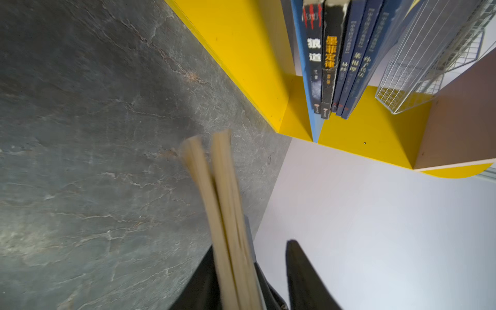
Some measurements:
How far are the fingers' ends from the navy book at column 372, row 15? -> 15.6 cm
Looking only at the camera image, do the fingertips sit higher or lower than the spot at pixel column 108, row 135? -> lower
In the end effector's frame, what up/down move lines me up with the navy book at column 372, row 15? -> 11.1 cm up
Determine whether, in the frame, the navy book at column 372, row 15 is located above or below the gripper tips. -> above
